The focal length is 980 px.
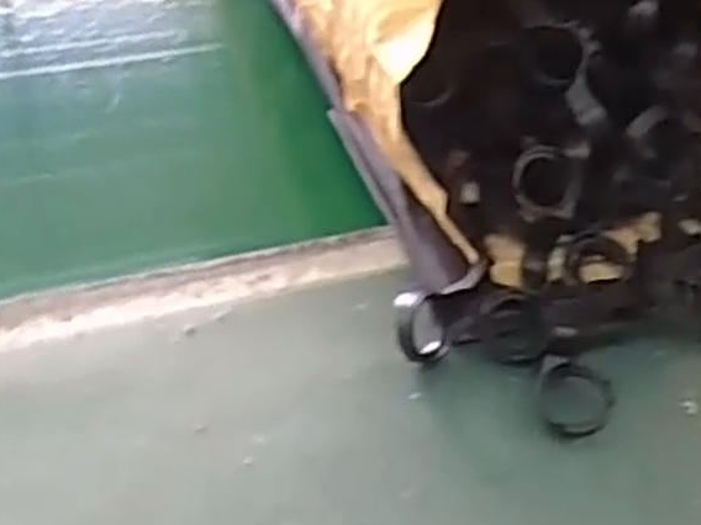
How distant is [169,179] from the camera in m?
0.735

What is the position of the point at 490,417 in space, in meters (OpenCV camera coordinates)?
(0.077, 0.085, 0.537)

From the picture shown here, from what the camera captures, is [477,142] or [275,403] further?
[477,142]

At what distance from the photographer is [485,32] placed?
1.936 ft

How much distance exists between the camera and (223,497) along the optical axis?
1.634 feet

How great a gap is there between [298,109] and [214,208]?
15.5cm

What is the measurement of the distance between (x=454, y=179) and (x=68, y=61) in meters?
0.360

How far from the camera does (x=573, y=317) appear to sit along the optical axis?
0.545 meters

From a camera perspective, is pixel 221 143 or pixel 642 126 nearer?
pixel 642 126

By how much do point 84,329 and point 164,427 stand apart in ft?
0.287

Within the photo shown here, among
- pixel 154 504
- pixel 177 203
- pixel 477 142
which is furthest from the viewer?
pixel 177 203

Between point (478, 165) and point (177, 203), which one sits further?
point (177, 203)

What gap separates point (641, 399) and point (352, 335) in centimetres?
17.1

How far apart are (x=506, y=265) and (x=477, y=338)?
0.055 m

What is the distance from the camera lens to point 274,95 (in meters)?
0.856

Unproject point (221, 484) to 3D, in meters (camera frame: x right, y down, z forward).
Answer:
(-0.066, 0.114, 0.503)

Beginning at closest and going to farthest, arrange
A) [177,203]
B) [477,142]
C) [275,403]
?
[275,403] < [477,142] < [177,203]

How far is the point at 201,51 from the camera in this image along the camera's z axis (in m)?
0.808

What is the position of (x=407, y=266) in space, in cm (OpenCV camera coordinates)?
(3.6, 0.3, 61.9)

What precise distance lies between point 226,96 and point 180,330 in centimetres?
28.3

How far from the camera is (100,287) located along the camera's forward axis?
0.599m

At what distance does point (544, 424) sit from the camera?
1.748ft

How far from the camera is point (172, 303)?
1.931 ft
